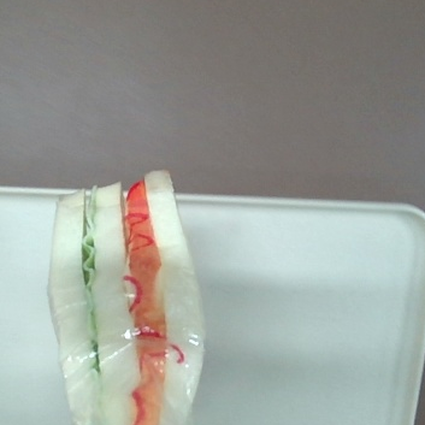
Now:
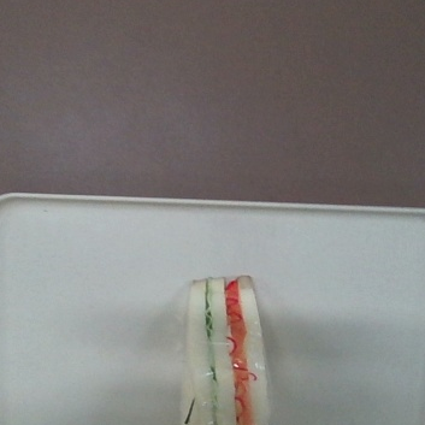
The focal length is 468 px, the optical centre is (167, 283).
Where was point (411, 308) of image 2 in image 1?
[381, 310]
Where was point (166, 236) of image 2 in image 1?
hidden
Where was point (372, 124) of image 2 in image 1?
[345, 110]
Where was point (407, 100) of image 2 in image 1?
[382, 84]
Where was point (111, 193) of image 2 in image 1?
[54, 184]
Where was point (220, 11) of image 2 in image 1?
out of view
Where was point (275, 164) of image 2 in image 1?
[238, 153]
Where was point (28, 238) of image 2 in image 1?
out of view
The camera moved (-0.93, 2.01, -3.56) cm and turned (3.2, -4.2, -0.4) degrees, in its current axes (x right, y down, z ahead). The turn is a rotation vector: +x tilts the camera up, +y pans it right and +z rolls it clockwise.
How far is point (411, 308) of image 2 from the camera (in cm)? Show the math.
Same point in image 1: (381, 310)
Lens distortion: small
Without the rotation = (381, 310) rotated by (-3.2, 4.2, 0.4) degrees = (425, 340)
Parallax in y = 340 − 308 = 32 px
Pixels from centre = 340 − 283 = 57 px
Depth = (focal length × move down − pixels from centre × move ahead) ÷ parallax = (468 × 2.01 − 57 × (-3.56)) ÷ 32 = (940.68 − (-202.92)) ÷ 32 = 1143.6 ÷ 32 = 35.7 cm
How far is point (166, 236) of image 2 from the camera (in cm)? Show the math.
Same point in image 1: hidden, so can't triangulate
Depth by eye ≈ 36.1 cm
